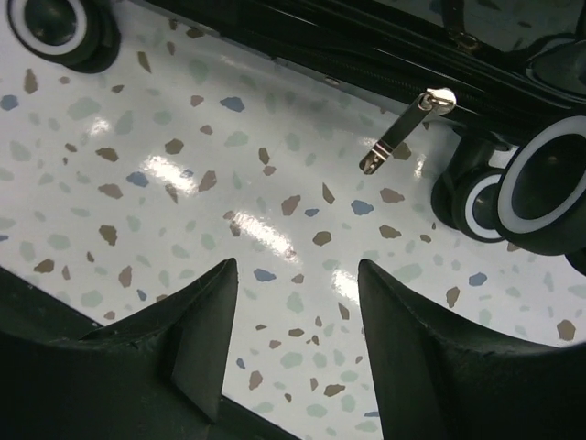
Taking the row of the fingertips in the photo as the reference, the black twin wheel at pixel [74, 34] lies above it.
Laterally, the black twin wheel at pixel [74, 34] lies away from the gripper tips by 14.8 centimeters left.
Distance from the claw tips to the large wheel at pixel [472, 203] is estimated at 16.8 centimeters.
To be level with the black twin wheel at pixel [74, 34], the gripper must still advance 16.5 centimeters.
